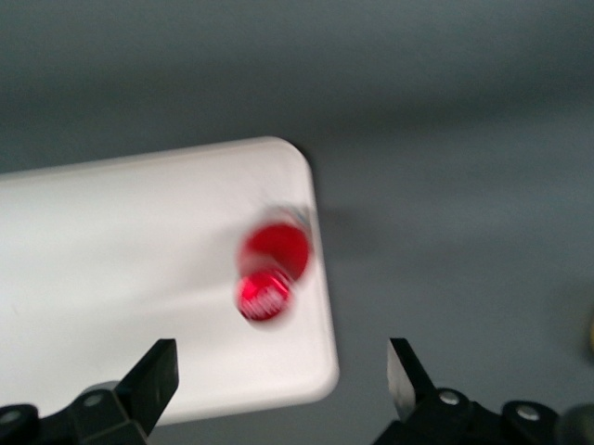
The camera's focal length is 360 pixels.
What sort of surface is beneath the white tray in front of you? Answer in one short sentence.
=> The white tray is on a plain, dark grey surface.
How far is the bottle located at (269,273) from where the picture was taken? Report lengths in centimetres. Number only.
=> 24.5
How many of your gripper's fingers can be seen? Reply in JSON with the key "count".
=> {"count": 2}
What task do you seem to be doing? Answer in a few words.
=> Picking or placing a small bottle
